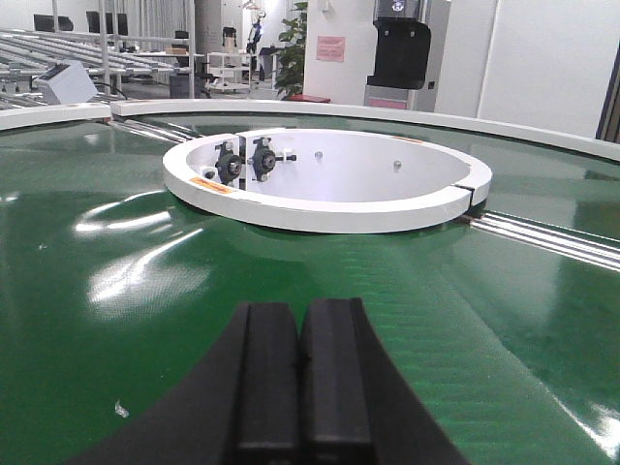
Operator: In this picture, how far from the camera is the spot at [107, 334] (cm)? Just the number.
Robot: 40.3
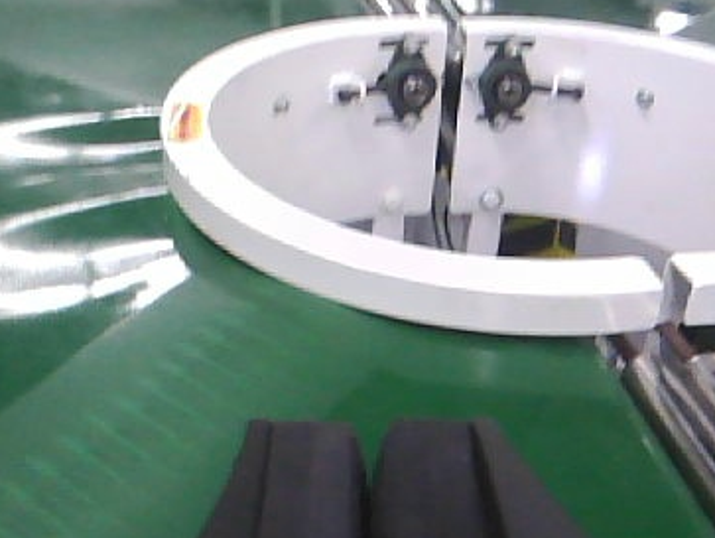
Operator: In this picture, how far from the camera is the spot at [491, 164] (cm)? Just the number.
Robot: 113.2
